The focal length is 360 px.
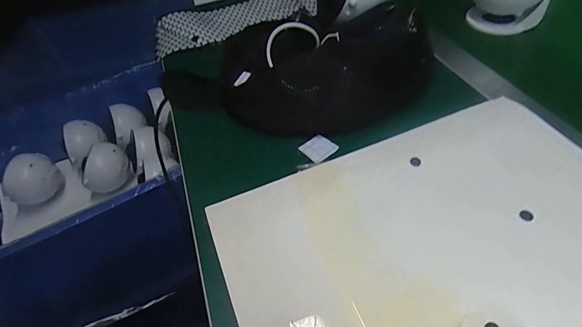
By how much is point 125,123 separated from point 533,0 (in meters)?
0.812

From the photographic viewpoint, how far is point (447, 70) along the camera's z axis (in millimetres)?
431

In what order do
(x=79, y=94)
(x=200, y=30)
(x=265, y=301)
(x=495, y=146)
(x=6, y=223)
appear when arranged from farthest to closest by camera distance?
(x=79, y=94) → (x=6, y=223) → (x=200, y=30) → (x=265, y=301) → (x=495, y=146)

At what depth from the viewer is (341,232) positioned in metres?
0.438

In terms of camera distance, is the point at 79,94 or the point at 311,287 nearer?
the point at 311,287

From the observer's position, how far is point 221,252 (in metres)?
0.410

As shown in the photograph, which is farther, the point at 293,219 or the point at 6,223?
the point at 6,223

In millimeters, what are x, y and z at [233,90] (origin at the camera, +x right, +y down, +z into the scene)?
(-68, -86, 425)

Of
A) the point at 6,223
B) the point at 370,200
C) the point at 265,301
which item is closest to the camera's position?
the point at 370,200

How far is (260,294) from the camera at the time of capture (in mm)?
459

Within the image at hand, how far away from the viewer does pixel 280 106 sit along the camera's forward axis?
1.351ft

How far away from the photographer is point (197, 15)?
0.592 meters

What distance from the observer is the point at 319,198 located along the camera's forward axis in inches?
15.63

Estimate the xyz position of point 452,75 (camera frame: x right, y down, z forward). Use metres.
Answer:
(0.192, -0.104, 0.428)

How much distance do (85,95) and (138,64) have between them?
149 mm

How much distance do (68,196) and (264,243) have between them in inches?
25.62

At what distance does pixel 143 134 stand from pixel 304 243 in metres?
0.517

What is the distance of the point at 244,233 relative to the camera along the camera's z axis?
402 millimetres

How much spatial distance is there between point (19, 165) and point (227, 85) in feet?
2.072

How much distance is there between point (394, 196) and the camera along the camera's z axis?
399 millimetres

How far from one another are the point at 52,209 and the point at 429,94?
841mm

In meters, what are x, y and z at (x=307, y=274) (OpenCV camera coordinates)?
(0.021, 0.141, 0.458)

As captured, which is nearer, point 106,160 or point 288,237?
point 288,237
